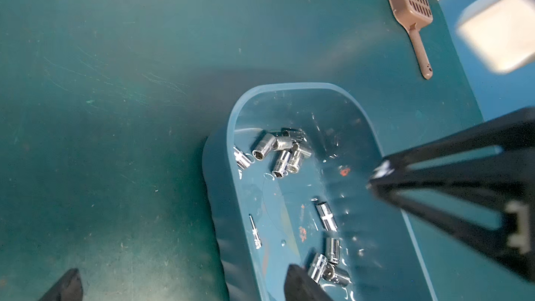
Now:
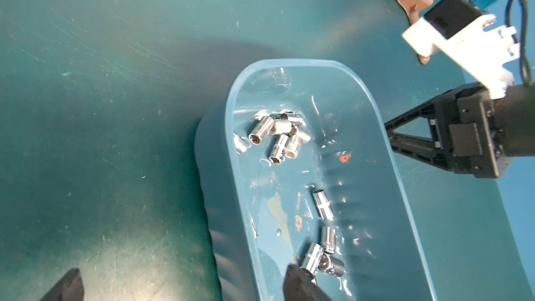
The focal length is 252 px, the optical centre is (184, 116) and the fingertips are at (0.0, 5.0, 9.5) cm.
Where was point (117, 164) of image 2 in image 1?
[134, 179]
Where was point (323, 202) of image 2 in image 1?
[326, 214]
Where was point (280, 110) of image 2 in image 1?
[282, 127]
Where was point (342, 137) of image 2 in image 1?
[342, 151]
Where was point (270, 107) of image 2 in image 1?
[273, 124]
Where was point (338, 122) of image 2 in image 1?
[339, 137]
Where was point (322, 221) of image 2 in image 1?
[326, 233]
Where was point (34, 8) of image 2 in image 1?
[64, 47]
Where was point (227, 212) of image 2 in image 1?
[231, 222]
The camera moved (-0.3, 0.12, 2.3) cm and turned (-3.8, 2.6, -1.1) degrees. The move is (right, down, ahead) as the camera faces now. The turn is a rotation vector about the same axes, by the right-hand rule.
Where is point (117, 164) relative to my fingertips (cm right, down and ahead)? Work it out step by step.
Match in image 1: (134, 179)
Lens distortion: small
Corrected for the turn = (134, 179) rotated by (3.8, -2.6, 1.1) degrees = (122, 161)
Disparity in x = 122 - 117 = 5 px, too small to triangulate
Depth by eye ≈ 16.7 cm
Right of the camera ≈ -4.4 cm
Down from the camera ≈ 3.0 cm
From the fingertips = (right, down, depth) - fingertips = (-4.4, 3.0, 16.7) - (0.0, 5.0, 9.5) = (-4.4, -2.0, 7.2) cm
Would the fingertips close on that exact spot? no
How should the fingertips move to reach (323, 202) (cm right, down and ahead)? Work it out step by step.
Match in image 1: (326, 214)
Lens distortion: small
Corrected for the turn = (326, 214) rotated by (3.8, -2.6, 1.1) degrees = (307, 196)
Disparity in x = 307 - 323 = -16 px
Pixels from centre = 307 - 184 = 123 px
Depth = (focal length × move right - pixels from centre × move ahead) / disparity = (252 × (-0.3) - 123 × 2.3) / (-16) = (-75.6 - 282.9) / (-16) = -358.5 / (-16) = 22.4 cm
Right of the camera ≈ 12.4 cm
Down from the camera ≈ 7.1 cm
From the fingertips = (right, down, depth) - fingertips = (12.4, 7.1, 22.4) - (0.0, 5.0, 9.5) = (12.4, 2.1, 12.9) cm
Would the fingertips close on that exact spot? no
